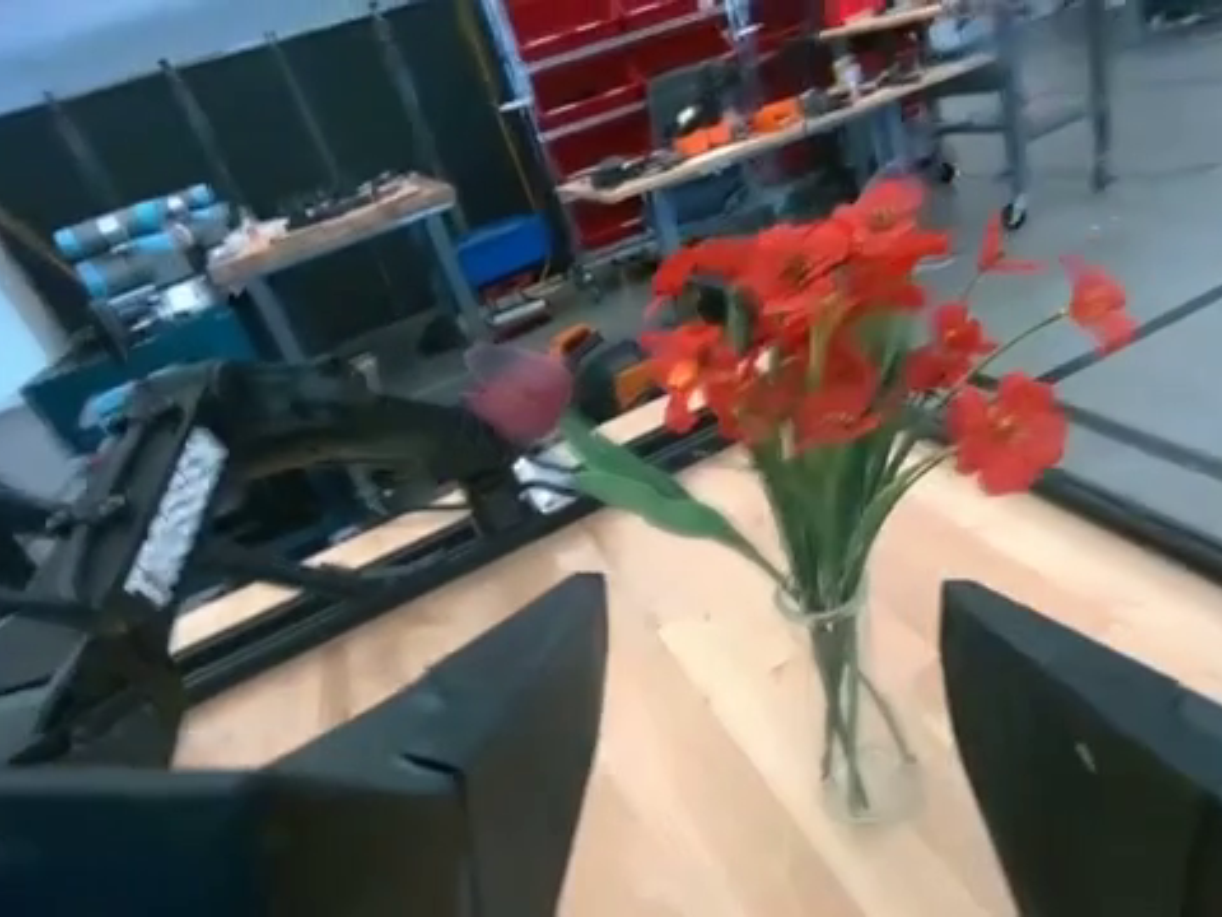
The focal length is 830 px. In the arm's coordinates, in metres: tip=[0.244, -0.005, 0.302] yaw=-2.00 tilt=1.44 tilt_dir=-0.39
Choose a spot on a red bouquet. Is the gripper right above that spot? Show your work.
Red bouquet: at (864, 345)
Going straight down, the gripper lands: below the picture
Error right in the picture ≈ 0.034 m
Error up in the picture ≈ 0.200 m
Picture right, in the arm's axes = (cos(yaw), sin(yaw)) = (cos(-2.00), sin(-2.00)) = (-0.416, -0.909)
Picture up, in the arm's axes = (-sin(yaw), cos(yaw)) = (0.909, -0.416)
Move = error right * picture right + error up * picture up = 0.034 * (-0.416, -0.909) + 0.200 * (0.909, -0.416) = (0.168, -0.114) m
Goal = tip + move = (0.244, -0.005) + (0.168, -0.114) = (0.412, -0.119) m
Length of the move = sqrt(0.168^2 + (-0.114)^2) = 0.203 m
Lined up (within 0.02 m)? 0.203 >= 0.02, so no
